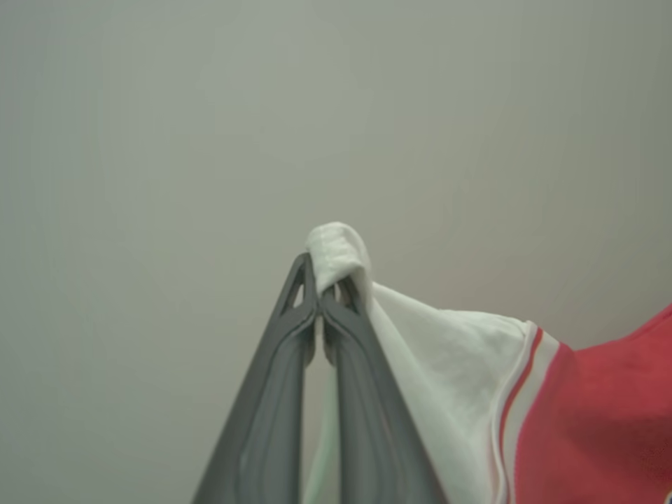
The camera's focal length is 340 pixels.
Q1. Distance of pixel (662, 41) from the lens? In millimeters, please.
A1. 415 millimeters

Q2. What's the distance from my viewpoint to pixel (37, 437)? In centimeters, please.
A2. 32.3 centimeters

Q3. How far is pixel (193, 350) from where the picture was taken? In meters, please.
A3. 0.363 meters

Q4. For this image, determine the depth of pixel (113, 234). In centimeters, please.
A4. 34.9 centimeters

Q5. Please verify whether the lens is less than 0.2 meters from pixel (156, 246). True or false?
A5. false

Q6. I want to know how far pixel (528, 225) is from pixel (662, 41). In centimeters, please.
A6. 31.3 centimeters

